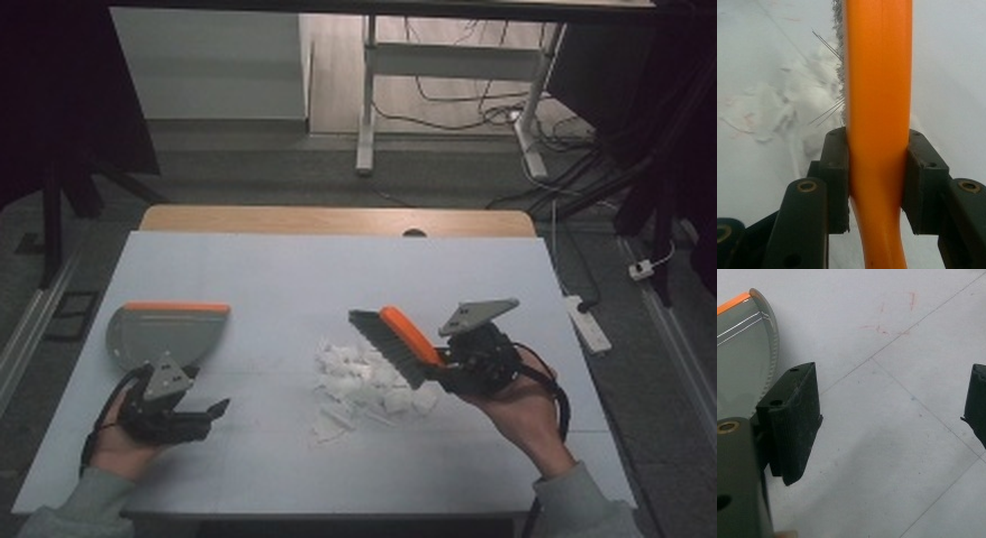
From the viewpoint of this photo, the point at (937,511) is 11.8 cm away.
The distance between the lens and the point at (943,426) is 13.7 cm.
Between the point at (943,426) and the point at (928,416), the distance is 1.1 cm.
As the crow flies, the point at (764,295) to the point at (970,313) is 16.9 cm.
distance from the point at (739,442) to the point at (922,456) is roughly 9.4 cm
